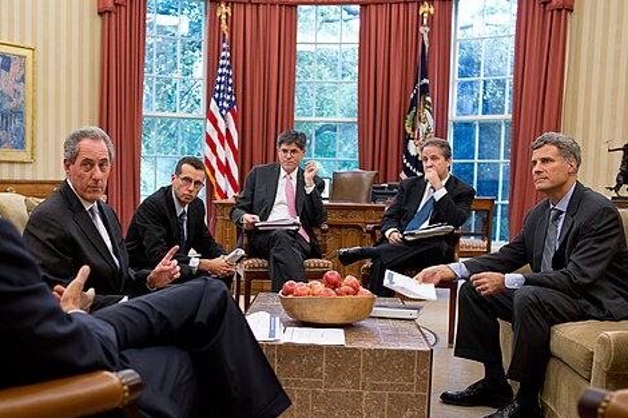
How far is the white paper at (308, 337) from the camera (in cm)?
349.8
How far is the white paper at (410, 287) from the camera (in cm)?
412.1
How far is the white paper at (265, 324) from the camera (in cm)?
356.2
